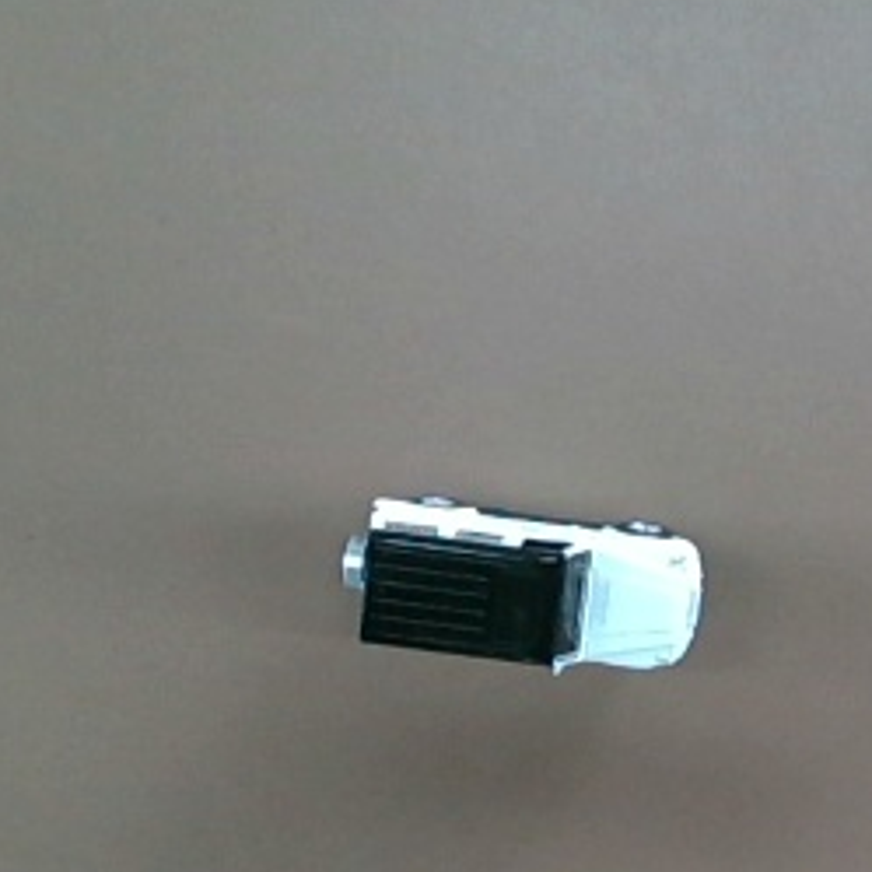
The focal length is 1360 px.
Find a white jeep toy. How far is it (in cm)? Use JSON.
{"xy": [457, 576], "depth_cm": 47.8}
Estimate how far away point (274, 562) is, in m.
0.53
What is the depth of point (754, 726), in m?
0.55
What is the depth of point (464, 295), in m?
0.51
